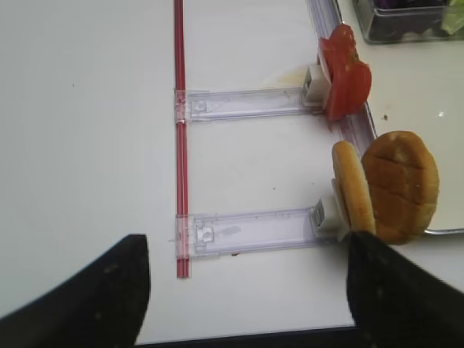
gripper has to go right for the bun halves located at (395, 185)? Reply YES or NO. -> YES
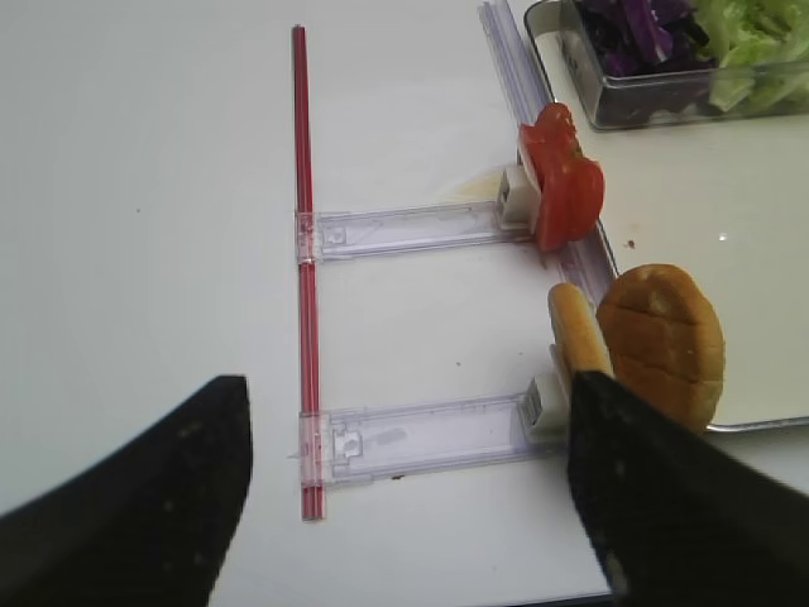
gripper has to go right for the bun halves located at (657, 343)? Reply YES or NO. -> YES
